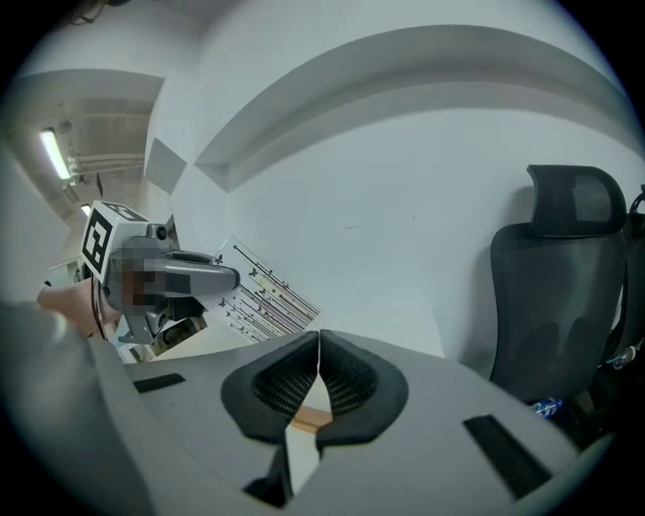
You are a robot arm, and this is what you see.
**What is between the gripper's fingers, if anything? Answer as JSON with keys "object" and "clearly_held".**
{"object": "something flat, white and tan", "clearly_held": false}

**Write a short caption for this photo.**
A fisheye view of black gripper fingers in a white room, with a hand-held device marked with black-and-white patterns off to the left.

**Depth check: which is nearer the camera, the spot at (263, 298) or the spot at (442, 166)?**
the spot at (263, 298)

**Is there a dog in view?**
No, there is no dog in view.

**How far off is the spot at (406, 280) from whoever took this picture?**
404 millimeters

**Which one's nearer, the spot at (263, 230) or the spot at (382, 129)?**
the spot at (382, 129)

